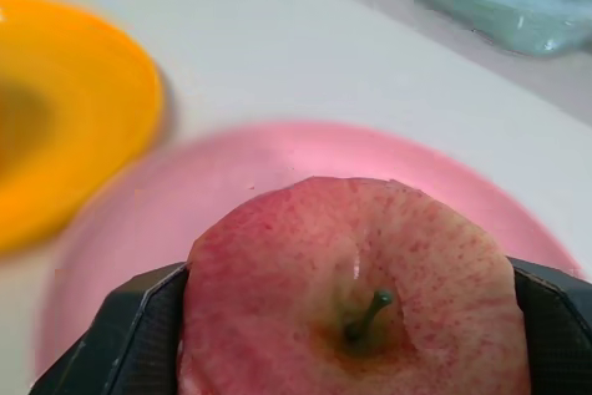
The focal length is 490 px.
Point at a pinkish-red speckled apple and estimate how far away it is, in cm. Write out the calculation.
Location: (353, 374)
Edges: (180, 363), (526, 363)
Span in pixels = 526 - 180 = 346 px
True span ≈ 5.5 cm
Depth = focal length · true span / span in pixels = 490 · 5.5 / 346 = 7.8 cm
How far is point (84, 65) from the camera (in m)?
0.261
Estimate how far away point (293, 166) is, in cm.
23.1
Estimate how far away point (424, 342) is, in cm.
7.8
